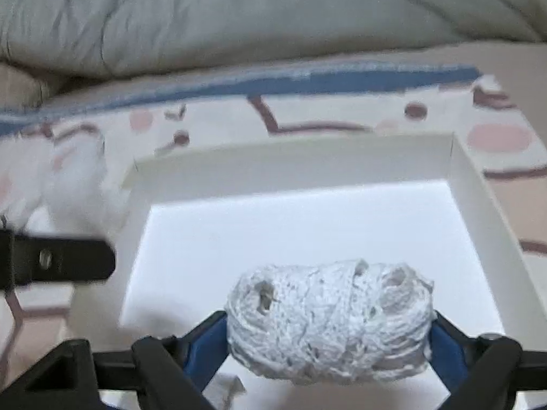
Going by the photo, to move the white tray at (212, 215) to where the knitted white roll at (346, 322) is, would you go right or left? right
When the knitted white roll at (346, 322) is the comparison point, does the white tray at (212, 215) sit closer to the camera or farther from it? farther
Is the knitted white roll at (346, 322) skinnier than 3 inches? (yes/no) yes
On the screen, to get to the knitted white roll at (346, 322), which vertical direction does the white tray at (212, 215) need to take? down
